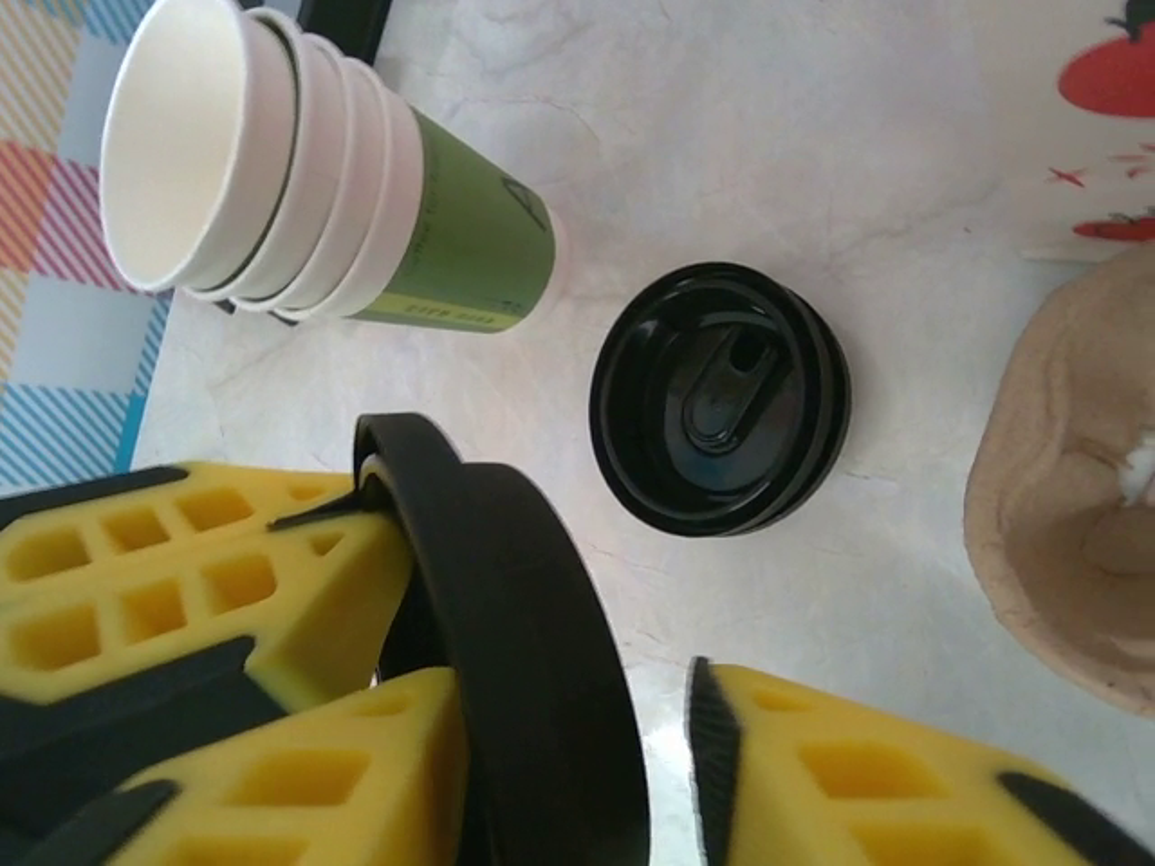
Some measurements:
Identify the cup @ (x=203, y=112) and give its position relative to the camera as x, y, z in centimetres, using the axes x forward, y left, z up.
[19.5, 10.2, 9.0]
position of the black lid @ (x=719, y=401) wrt camera, x forward, y left, z up, units centimetres?
[24.3, -5.1, 1.2]
